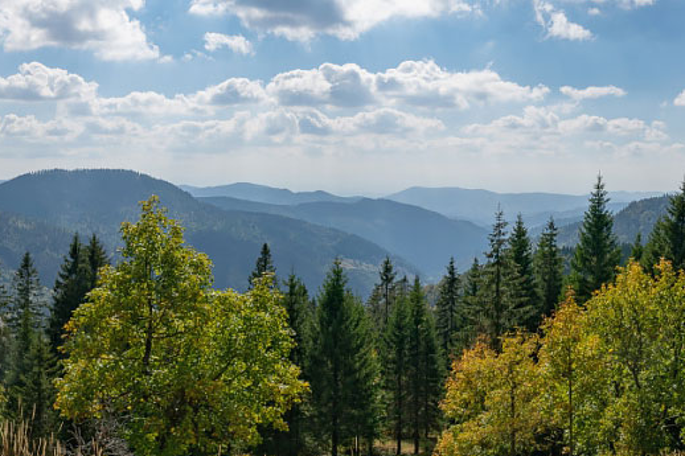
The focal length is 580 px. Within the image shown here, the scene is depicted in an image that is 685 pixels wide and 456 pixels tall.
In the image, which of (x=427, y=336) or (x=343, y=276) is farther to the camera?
(x=427, y=336)

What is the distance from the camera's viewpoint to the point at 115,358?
54.1 ft

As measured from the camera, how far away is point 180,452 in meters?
15.8

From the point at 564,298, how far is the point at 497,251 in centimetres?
576

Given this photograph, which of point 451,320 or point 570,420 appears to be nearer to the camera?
point 570,420

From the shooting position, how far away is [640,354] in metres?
25.9

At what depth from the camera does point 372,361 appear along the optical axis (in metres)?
43.9

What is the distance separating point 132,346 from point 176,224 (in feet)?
13.2

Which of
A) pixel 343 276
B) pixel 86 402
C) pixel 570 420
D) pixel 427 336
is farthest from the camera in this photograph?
pixel 427 336

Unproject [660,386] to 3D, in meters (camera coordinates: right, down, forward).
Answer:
(12.68, 6.36, 24.30)

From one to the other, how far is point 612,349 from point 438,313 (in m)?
40.3

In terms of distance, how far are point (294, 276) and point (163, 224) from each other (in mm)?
23379

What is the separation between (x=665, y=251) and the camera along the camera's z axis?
45282 millimetres

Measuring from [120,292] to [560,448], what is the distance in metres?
29.2

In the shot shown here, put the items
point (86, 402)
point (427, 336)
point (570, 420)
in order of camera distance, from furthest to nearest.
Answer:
point (427, 336) > point (570, 420) > point (86, 402)

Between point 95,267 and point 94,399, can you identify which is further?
point 95,267

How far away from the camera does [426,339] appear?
52.4 meters

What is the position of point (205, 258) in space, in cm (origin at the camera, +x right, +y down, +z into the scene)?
(-441, 98, 1820)

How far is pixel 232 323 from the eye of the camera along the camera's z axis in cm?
1831

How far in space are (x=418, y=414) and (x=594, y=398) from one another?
87.6ft

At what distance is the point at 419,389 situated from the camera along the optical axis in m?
51.4

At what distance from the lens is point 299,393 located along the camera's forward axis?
20.5m

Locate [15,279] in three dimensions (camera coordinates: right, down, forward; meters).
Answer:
(-39.00, 6.17, 65.97)
